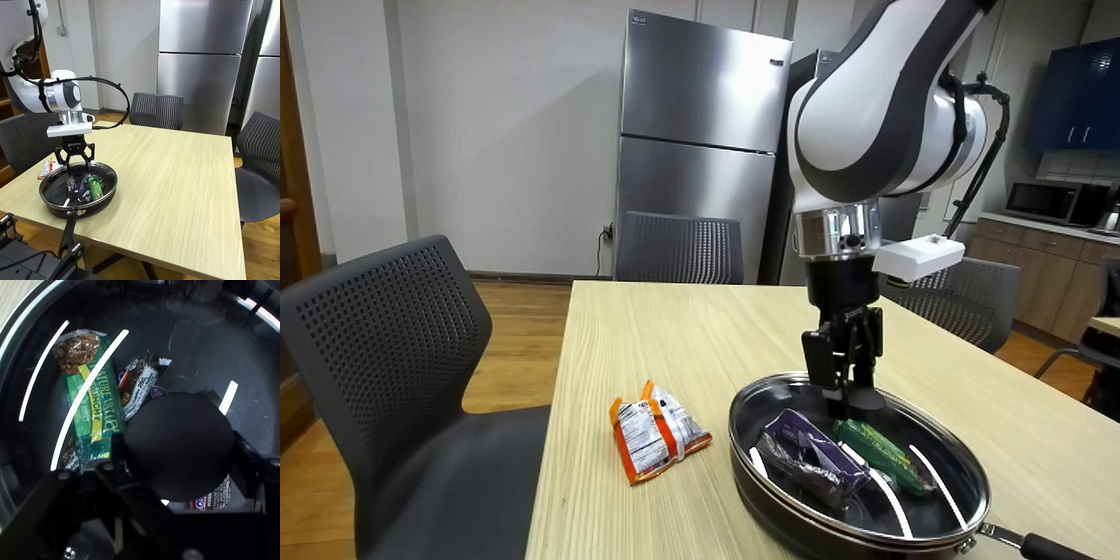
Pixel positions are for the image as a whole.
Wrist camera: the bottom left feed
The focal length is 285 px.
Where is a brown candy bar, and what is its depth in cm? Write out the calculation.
Pixel: (141, 382)
Opposite edges: (122, 372), (149, 391)
Span in the image = sqrt((149 - 122)^2 + (391 - 372)^2) = 33 px
True span: about 3.0 cm
Distance from the camera = focal length * true span / span in the image = 285 * 3.0 / 33 = 25.9 cm
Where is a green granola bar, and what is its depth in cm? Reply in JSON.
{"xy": [100, 404], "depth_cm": 22.3}
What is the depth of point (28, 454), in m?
0.252
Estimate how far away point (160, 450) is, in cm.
14.5
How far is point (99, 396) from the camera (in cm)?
22.5
